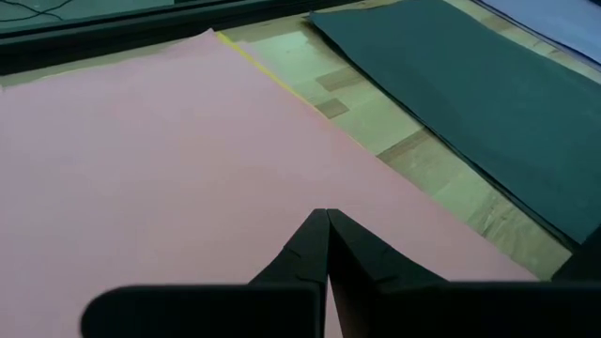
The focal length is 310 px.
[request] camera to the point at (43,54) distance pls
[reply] roughly 20.7cm
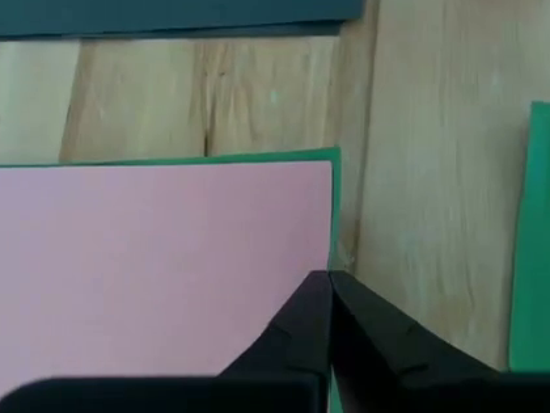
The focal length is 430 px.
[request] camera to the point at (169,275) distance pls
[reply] roughly 18.1cm
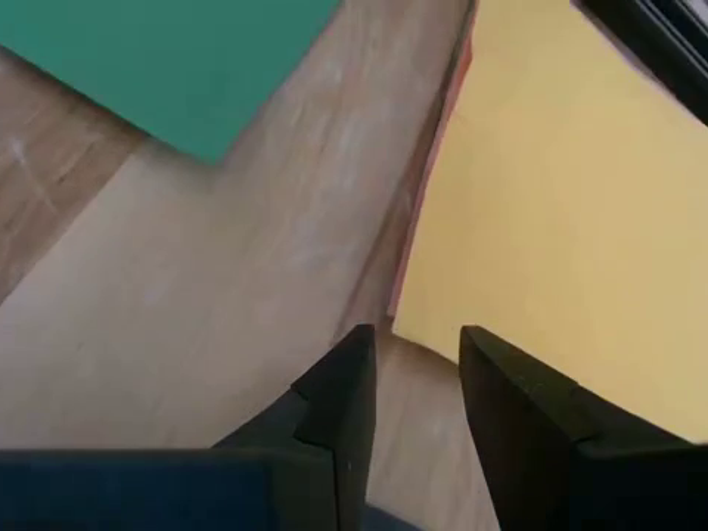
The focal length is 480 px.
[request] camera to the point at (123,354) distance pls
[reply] roughly 11.1cm
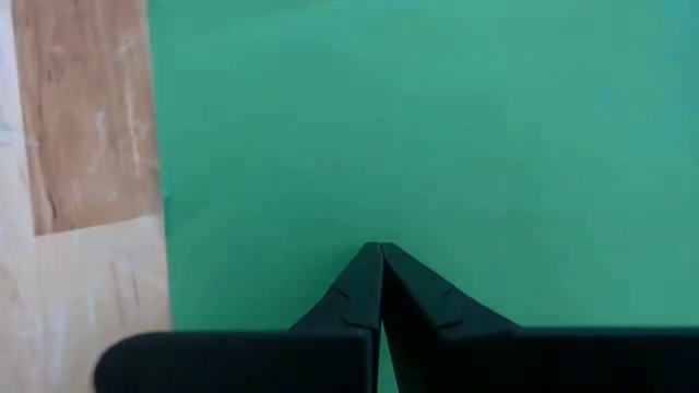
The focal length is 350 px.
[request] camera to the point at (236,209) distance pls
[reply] roughly 10.9cm
